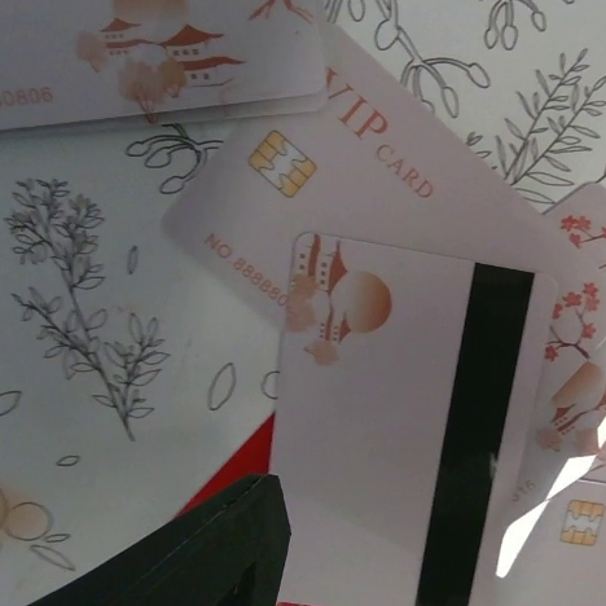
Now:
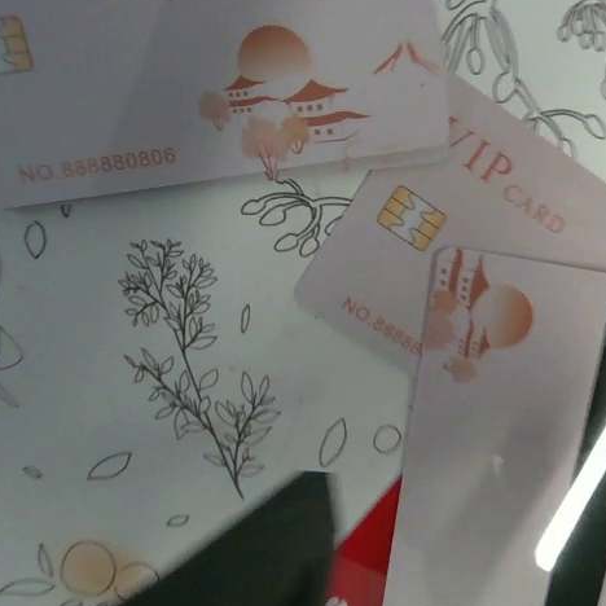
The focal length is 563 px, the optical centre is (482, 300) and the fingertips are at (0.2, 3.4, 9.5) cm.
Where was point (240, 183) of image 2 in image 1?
[124, 125]
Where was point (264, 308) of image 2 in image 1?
[151, 250]
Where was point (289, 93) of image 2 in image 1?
[165, 37]
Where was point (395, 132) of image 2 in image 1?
[270, 79]
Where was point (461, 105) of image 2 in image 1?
[335, 57]
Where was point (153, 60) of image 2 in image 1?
out of view
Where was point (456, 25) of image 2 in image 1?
out of view
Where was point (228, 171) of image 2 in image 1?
[106, 112]
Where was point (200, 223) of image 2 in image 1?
[85, 163]
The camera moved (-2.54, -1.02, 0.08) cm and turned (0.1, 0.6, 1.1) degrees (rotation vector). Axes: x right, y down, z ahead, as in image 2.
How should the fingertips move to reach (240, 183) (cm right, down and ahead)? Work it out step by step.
Same point in image 1: (124, 125)
Lens distortion: small
Corrected for the turn = (124, 125) rotated by (-0.1, -0.6, -1.1) degrees = (113, 132)
Disparity in x = 113 − 240 = -127 px
Pixels from centre = 113 − 482 = -369 px
Depth = (focal length × move right − pixels from centre × move ahead) ÷ disparity = (563 × (-2.54) − (-369) × 0.08) ÷ (-127) = (-1430.02 − (-29.52)) ÷ (-127) = -1400.5 ÷ (-127) = 11.0 cm
Right of the camera = (x − centre x) × depth ÷ focal length = (240 − 482) × 11.0 ÷ 563 = -4.7 cm
Down from the camera = (y − centre y) × depth ÷ focal length = (183 − 300) × 11.0 ÷ 563 = -2.3 cm
Offset = (right, down, depth) − fingertips = (-4.7, -2.3, 11.0) − (0.2, 3.4, 9.5) = (-4.9, -5.7, 1.5) cm
Would closing now pinch that exact spot? no
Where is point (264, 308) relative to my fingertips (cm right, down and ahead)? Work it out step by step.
Same point in image 1: (151, 250)
Lens distortion: small
Corrected for the turn = (151, 250) rotated by (-0.1, -0.6, -1.1) degrees = (142, 257)
Disparity in x = 142 − 264 = -122 px
Pixels from centre = 142 − 482 = -340 px
Depth = (focal length × move right − pixels from centre × move ahead) ÷ disparity = (563 × (-2.54) − (-340) × 0.08) ÷ (-122) = (-1430.02 − (-27.2)) ÷ (-122) = -1402.82 ÷ (-122) = 11.5 cm
Right of the camera = (x − centre x) × depth ÷ focal length = (264 − 482) × 11.5 ÷ 563 = -4.5 cm
Down from the camera = (y − centre y) × depth ÷ focal length = (308 − 300) × 11.5 ÷ 563 = 0.2 cm
Offset = (right, down, depth) − fingertips = (-4.5, 0.2, 11.5) − (0.2, 3.4, 9.5) = (-4.7, -3.2, 2.0) cm
Would closing now pinch that exact spot? no
